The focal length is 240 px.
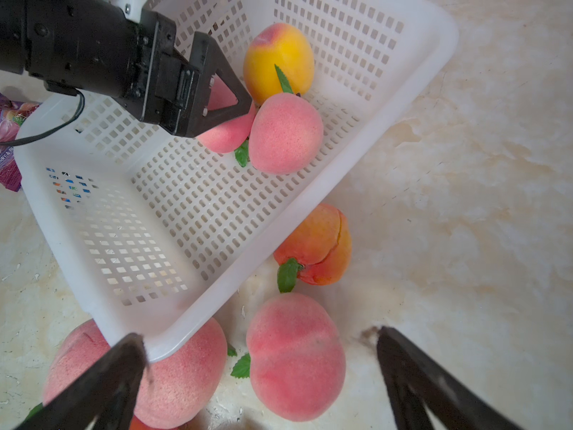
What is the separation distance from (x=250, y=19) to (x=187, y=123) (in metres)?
0.224

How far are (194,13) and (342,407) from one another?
1.350ft

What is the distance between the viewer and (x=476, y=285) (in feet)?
0.828

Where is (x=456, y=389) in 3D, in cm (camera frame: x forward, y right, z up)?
(6.8, 4.3, -4.2)

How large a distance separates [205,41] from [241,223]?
0.555ft

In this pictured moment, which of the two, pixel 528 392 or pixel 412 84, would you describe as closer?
pixel 412 84

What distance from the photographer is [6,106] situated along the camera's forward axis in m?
0.326

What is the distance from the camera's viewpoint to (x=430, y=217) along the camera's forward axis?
0.272 m

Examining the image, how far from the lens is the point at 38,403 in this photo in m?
0.236

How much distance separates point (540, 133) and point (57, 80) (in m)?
0.449

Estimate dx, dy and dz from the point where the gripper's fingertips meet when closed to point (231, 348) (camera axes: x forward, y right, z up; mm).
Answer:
(147, -47, -78)

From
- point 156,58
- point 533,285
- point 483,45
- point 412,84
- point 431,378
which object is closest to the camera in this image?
point 431,378

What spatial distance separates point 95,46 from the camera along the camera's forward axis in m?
0.141

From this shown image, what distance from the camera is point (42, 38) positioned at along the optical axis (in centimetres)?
12.2

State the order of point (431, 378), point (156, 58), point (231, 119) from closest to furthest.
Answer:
point (431, 378) → point (156, 58) → point (231, 119)

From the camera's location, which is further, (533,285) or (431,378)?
(533,285)

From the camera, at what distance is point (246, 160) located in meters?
0.290

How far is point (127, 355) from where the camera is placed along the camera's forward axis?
0.081 m

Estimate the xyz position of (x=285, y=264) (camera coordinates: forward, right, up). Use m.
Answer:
(0.219, -0.002, -0.041)

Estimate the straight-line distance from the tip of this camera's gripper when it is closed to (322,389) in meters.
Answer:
0.105

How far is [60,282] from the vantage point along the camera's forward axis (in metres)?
0.271

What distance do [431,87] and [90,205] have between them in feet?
1.339

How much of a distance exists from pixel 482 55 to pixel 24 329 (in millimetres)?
639

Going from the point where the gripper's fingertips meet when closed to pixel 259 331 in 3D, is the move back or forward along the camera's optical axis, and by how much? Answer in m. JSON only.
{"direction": "forward", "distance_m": 0.092}

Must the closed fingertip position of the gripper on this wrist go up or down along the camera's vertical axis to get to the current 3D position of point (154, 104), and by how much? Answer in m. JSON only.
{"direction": "up", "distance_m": 0.124}

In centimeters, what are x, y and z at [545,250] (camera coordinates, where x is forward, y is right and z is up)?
(25.8, 24.2, -3.1)

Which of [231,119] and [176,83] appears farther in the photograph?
[231,119]
